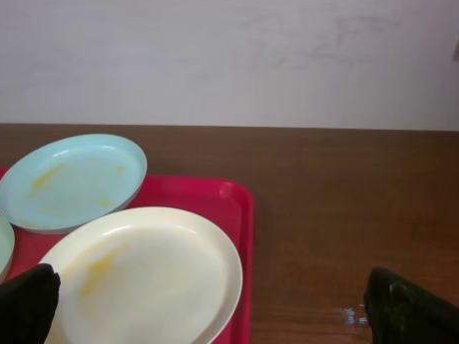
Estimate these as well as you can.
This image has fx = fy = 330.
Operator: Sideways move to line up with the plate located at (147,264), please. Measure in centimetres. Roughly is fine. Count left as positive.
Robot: 6
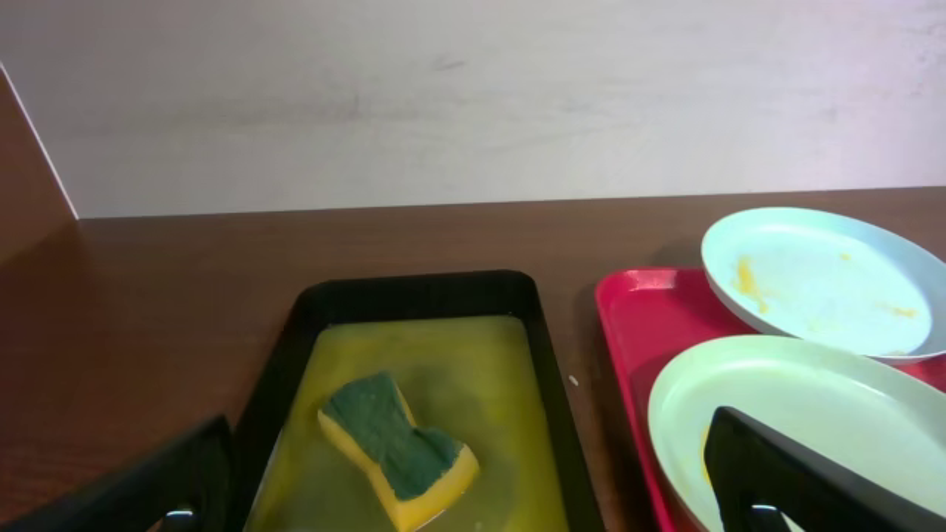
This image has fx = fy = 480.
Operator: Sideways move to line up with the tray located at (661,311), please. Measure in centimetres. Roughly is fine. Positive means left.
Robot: -16
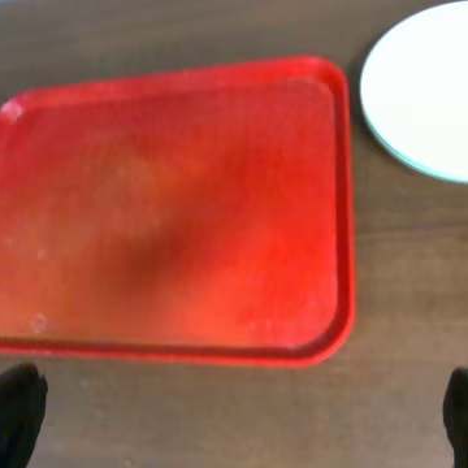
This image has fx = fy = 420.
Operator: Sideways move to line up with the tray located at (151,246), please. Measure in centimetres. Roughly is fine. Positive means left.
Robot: 9
